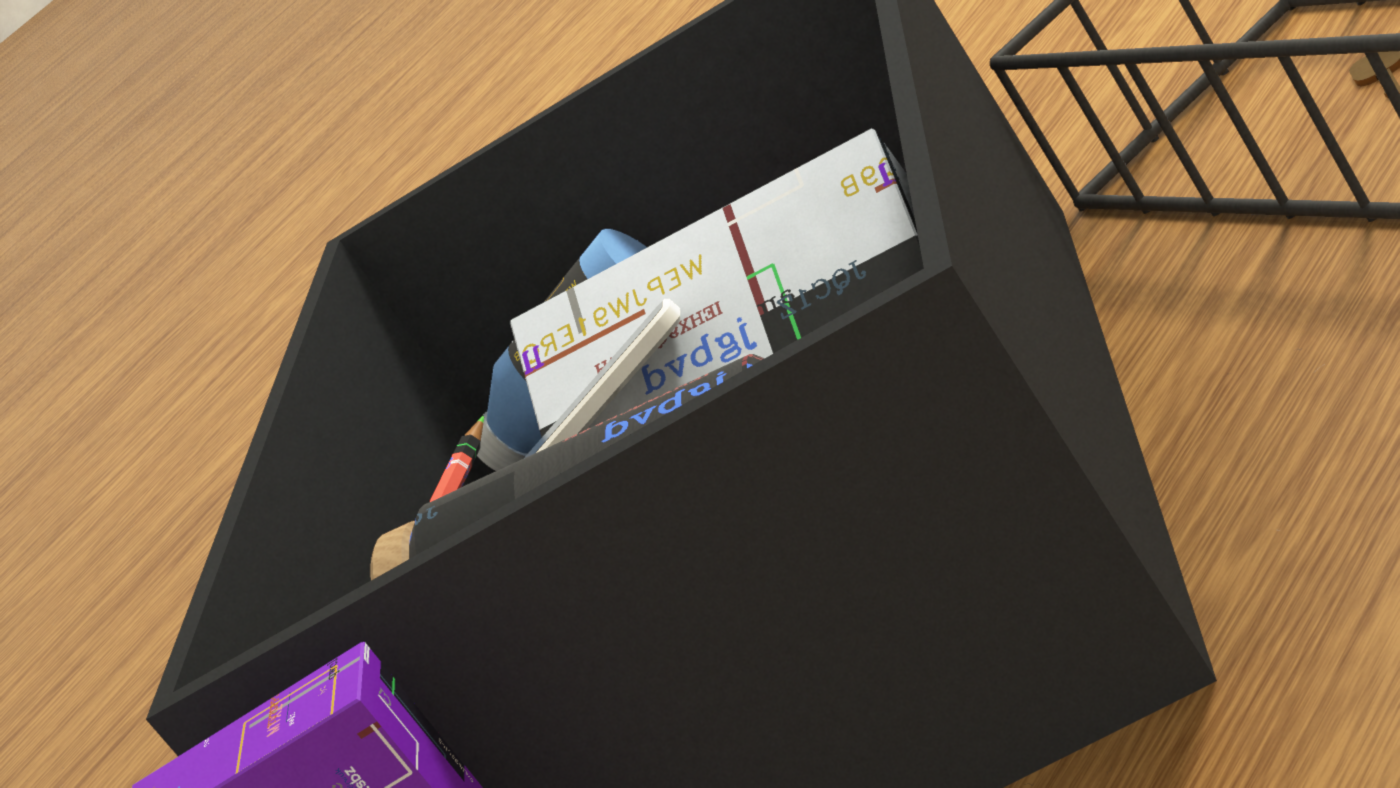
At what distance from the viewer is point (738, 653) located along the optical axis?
78.0 cm

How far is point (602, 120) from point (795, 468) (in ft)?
1.31

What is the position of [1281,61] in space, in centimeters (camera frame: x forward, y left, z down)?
(93.8, -22.3, -12.7)

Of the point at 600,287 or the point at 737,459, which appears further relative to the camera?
the point at 600,287

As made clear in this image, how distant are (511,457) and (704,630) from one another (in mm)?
358

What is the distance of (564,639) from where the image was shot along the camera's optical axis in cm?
77.8

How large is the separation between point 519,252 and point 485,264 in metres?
0.02

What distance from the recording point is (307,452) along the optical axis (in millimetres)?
989

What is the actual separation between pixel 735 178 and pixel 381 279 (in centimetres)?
17.4

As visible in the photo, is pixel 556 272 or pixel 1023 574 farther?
pixel 556 272

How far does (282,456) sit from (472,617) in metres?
0.22

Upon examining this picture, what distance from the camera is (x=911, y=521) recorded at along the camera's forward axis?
75.8cm

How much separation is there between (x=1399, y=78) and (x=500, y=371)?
0.41 metres

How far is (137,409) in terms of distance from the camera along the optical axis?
70.24 inches

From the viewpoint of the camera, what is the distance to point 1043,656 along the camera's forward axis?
0.78 m

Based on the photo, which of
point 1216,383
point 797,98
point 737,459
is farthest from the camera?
point 797,98

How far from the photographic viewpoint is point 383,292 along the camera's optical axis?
3.784 ft

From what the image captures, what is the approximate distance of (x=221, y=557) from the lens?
0.88 m

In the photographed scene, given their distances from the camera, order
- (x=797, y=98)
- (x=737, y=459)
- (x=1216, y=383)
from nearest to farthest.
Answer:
(x=737, y=459)
(x=1216, y=383)
(x=797, y=98)

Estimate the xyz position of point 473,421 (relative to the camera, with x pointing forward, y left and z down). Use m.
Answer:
(1.180, 0.109, 0.013)

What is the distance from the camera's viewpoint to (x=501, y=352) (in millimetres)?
1166

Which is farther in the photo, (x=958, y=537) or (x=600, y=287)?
(x=600, y=287)

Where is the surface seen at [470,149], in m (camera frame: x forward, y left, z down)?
(1.842, 0.173, -0.184)
